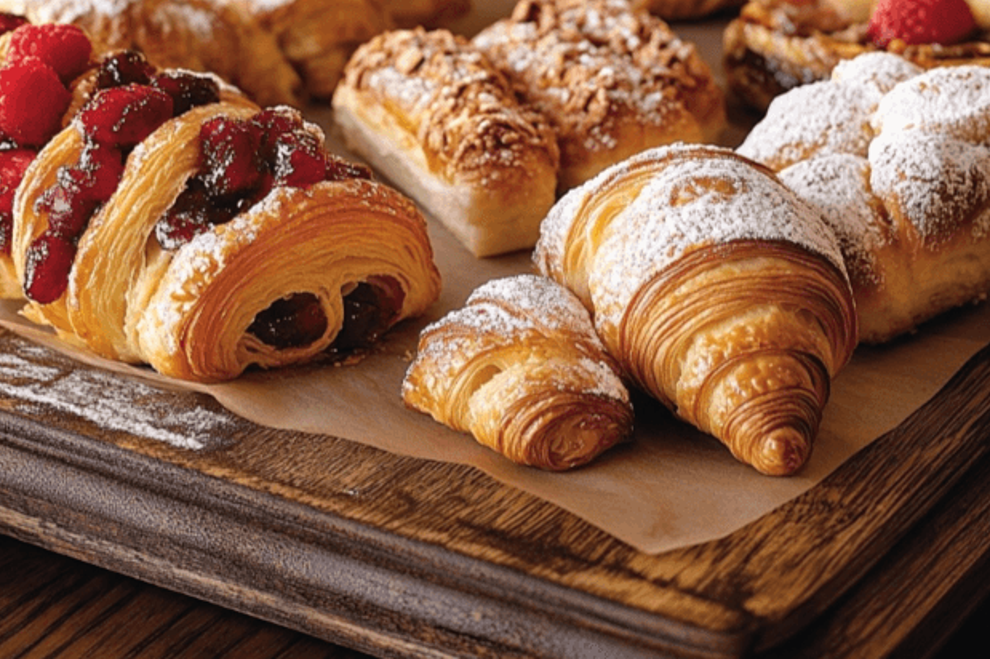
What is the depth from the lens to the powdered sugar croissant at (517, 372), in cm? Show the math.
Opposite edges: (402, 391), (628, 391)
True size across the line of sight ≈ 5.3 cm
Size in pixels = 628 - 402 = 226 px
Focal length ≈ 4150 px
Distance from the camera = focal length · true size / size in pixels = 4150 · 5.3 / 226 = 97.3 cm
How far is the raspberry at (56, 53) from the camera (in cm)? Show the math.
Opposite edges: (6, 53), (91, 53)
True size across the line of sight ≈ 2.1 cm
Size in pixels = 91 - 6 = 85 px
Distance from the camera = focal length · true size / size in pixels = 4150 · 2.1 / 85 = 102.5 cm
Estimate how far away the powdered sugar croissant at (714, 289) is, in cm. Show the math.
Opposite edges: (550, 210), (810, 453)
True size across the line of sight ≈ 8.3 cm
Size in pixels = √((810 - 550)² + (453 - 210)²) = 356 px
Distance from the camera = focal length · true size / size in pixels = 4150 · 8.3 / 356 = 96.8 cm
